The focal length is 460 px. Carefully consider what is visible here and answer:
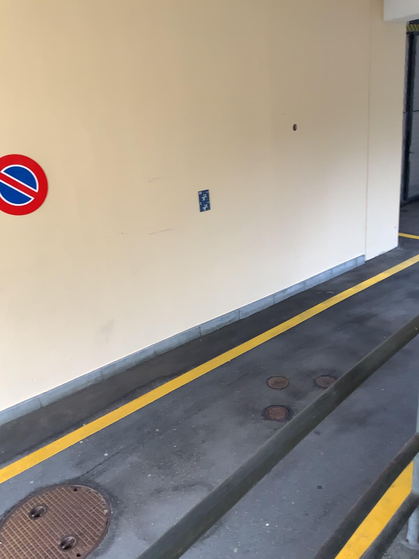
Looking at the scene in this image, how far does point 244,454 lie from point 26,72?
3.45 m

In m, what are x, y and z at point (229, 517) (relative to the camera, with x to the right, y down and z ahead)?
(0.13, 1.55, 2.93)

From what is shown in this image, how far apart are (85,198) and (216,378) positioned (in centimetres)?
213

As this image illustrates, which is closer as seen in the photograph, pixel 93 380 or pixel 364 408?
pixel 364 408

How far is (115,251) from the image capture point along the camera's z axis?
14.9 feet

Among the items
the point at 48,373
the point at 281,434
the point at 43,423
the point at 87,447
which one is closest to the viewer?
the point at 281,434

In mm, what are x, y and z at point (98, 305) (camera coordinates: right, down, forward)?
(-1087, 318, 4547)

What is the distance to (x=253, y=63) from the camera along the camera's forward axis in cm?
499

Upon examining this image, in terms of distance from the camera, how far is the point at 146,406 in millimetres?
4215

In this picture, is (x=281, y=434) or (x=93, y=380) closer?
(x=281, y=434)

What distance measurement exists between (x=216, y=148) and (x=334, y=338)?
241cm

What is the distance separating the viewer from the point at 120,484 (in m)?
3.31

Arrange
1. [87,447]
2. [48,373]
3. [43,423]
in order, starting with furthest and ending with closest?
1. [48,373]
2. [43,423]
3. [87,447]

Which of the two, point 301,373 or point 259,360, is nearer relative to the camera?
point 301,373

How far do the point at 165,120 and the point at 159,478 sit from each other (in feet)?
10.6

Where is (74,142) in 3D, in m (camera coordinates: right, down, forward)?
(-1.18, -1.15, 4.05)

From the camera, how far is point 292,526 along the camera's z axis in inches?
111

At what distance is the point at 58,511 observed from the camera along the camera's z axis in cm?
316

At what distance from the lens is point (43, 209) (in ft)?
13.2

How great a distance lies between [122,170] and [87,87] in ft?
2.55

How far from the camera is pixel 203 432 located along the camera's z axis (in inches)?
149

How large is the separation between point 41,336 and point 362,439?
288 centimetres

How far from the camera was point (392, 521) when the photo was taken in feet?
5.17
